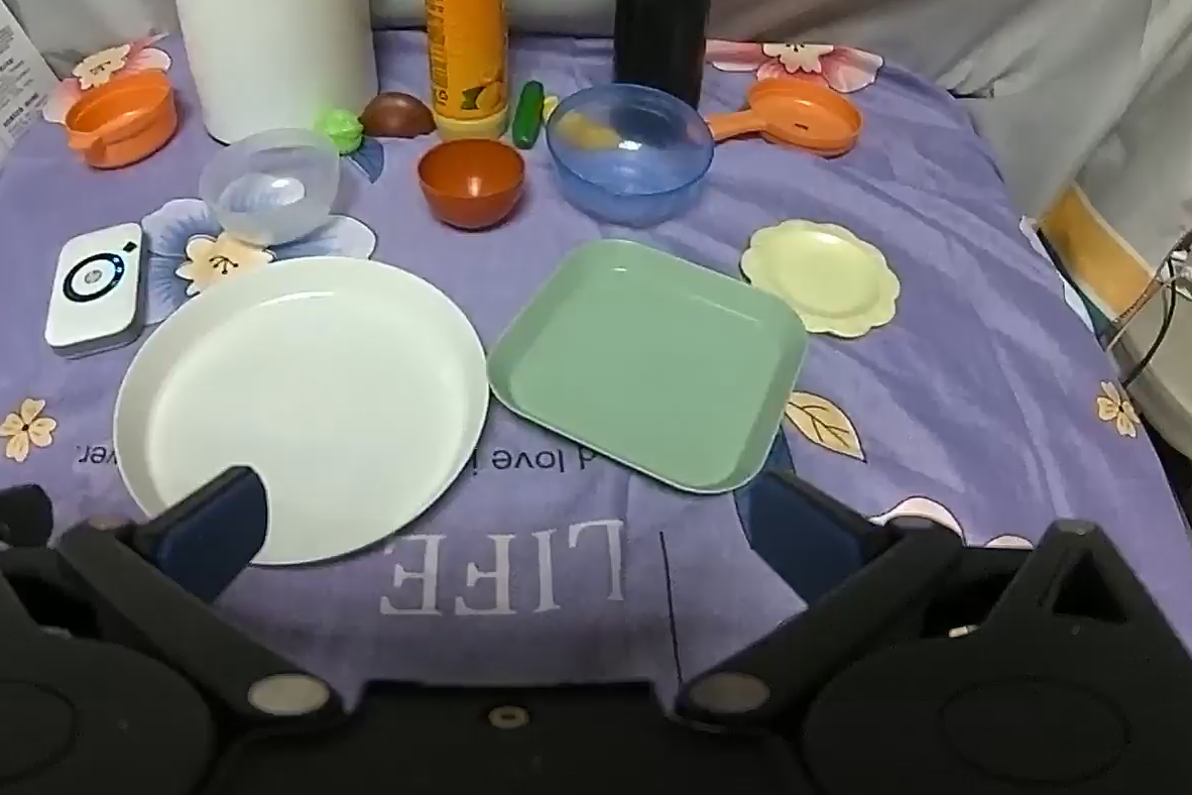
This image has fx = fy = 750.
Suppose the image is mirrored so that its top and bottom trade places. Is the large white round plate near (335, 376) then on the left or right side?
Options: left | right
left
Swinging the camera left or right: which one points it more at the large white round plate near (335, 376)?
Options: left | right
left
